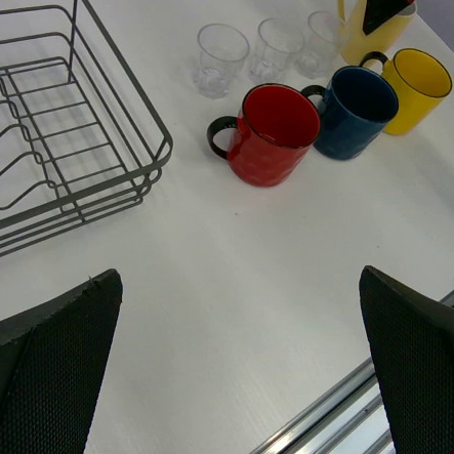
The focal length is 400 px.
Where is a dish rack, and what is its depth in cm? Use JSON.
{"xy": [38, 137], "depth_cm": 42.3}
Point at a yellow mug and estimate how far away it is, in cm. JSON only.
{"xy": [418, 78], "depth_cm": 56.8}
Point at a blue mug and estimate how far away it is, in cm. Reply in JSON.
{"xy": [351, 91], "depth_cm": 51.4}
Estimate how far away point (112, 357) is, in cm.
35.4
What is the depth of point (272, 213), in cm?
46.5
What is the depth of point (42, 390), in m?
0.092
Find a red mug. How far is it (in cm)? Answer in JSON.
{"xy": [278, 122], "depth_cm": 47.7}
